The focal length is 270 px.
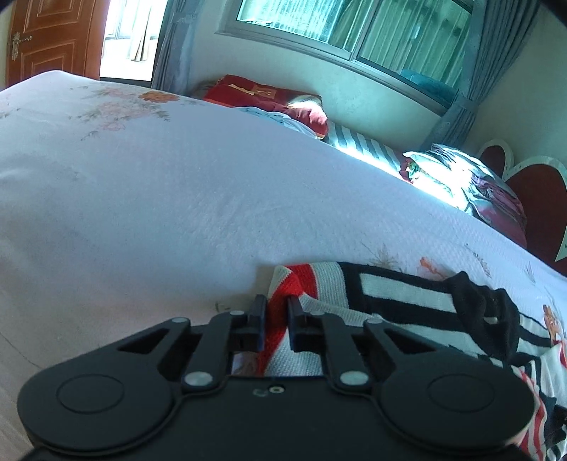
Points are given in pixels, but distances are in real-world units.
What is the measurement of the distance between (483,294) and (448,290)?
0.241ft

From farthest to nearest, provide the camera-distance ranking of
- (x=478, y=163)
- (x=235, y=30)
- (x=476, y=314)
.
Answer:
1. (x=235, y=30)
2. (x=478, y=163)
3. (x=476, y=314)

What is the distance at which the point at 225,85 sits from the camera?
3.715ft

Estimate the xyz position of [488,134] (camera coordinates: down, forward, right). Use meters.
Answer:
(-0.769, 1.337, 1.526)

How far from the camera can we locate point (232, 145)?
0.280 m

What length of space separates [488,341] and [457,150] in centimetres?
119.0

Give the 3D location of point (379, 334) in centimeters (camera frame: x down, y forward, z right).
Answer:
(3.3, 8.4, 3.5)

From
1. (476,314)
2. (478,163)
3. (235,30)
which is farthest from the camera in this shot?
(235,30)

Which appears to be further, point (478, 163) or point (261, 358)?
point (478, 163)

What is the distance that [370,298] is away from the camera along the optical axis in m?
0.179

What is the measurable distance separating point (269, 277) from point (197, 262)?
0.158ft

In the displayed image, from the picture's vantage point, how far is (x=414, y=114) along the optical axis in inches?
57.35

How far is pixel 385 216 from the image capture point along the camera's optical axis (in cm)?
27.7

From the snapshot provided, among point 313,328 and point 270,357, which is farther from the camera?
point 270,357

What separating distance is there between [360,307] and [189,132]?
25.3 cm

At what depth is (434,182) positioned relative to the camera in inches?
39.92

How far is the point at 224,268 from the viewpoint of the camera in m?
0.168

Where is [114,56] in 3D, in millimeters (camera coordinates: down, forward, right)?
(-2475, 2375, -2192)

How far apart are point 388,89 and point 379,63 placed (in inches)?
12.28

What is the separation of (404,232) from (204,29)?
1753 mm

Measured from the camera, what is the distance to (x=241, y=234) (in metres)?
0.192

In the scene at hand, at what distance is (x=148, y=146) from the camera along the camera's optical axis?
0.232m

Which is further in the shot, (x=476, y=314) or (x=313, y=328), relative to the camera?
(x=476, y=314)
